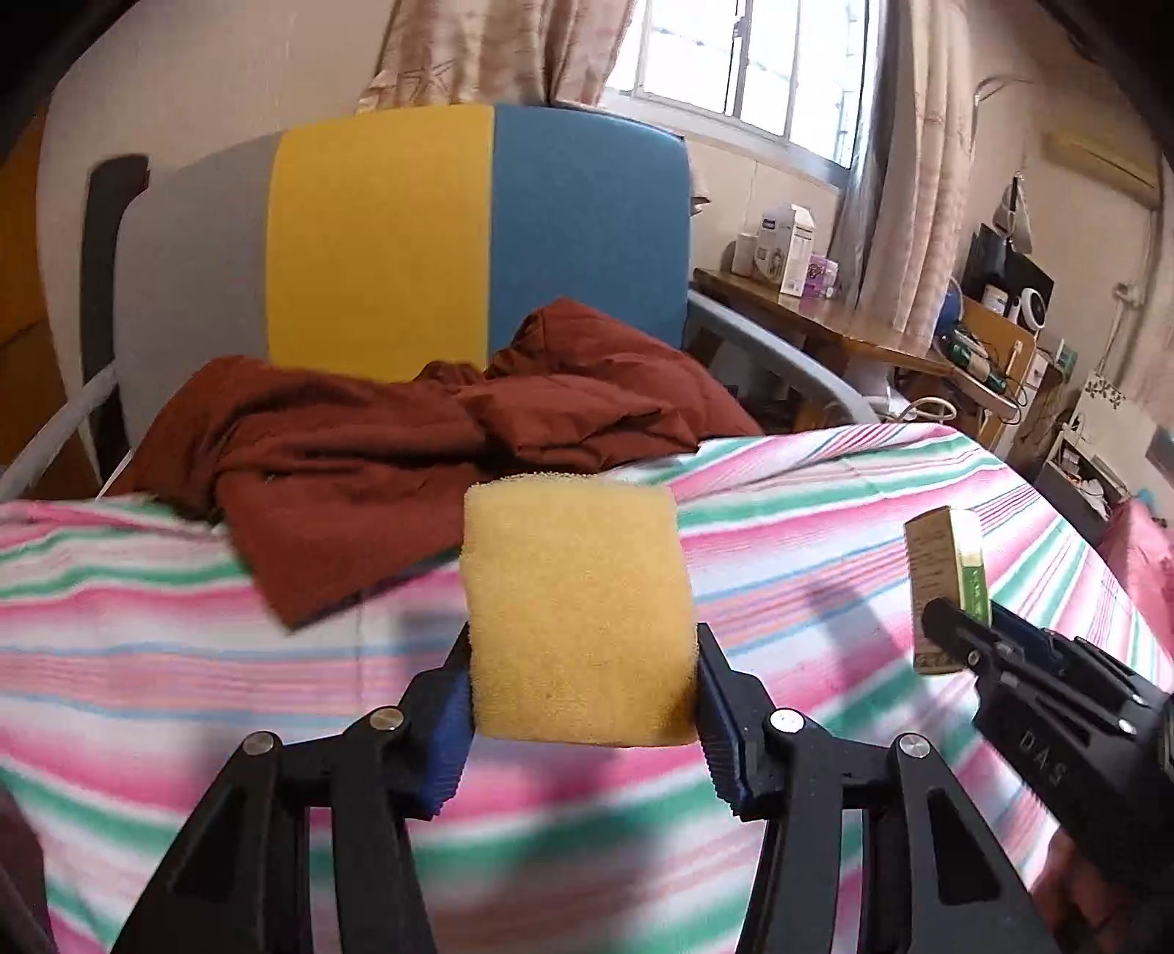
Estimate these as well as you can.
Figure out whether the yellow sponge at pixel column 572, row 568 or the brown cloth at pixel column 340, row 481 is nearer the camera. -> The yellow sponge
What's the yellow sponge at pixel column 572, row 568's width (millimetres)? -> About 52 mm
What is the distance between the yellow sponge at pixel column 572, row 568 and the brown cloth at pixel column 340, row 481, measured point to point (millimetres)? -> About 128 mm
